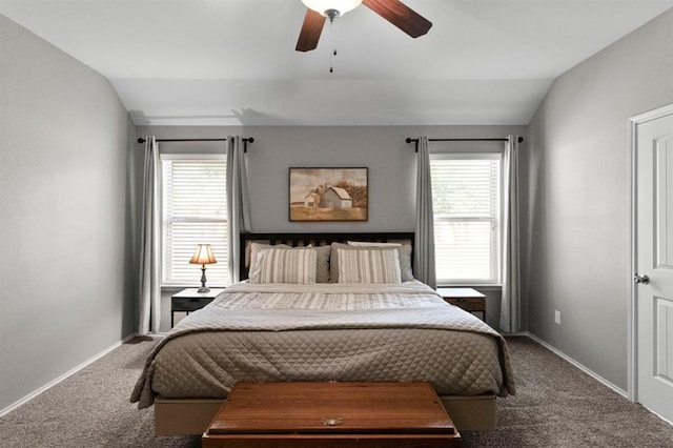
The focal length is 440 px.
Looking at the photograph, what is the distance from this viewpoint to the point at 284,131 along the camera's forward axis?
4926 mm

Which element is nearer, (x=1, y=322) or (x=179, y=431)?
(x=179, y=431)

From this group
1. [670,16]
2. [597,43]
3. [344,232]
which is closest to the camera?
[670,16]

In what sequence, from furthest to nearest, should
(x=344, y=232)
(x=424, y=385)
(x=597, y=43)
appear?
(x=344, y=232) → (x=597, y=43) → (x=424, y=385)

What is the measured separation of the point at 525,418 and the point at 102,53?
4.30 metres

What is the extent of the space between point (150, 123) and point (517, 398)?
448cm

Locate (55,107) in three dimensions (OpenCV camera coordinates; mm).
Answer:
(-2267, -937, 3566)

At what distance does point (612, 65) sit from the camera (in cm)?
348

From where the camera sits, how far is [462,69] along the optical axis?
4168 millimetres

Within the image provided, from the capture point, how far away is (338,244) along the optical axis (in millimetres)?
4535

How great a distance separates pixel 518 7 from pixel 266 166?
9.48 feet

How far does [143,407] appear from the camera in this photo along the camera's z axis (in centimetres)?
240

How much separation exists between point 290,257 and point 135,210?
2.01m

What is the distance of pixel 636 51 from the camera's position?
126 inches

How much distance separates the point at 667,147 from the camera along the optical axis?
2928 millimetres

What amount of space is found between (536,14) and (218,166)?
3.43 meters

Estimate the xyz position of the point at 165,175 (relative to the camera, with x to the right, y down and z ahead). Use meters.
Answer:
(-1.94, -0.55, 5.02)

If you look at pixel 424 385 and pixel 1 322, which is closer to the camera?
pixel 424 385

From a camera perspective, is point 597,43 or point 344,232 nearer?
point 597,43

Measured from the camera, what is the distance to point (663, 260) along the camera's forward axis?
2.98 metres

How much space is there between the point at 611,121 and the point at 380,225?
7.74ft

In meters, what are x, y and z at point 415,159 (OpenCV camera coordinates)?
(0.88, -0.72, 4.91)

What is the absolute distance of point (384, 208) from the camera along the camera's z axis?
4922mm
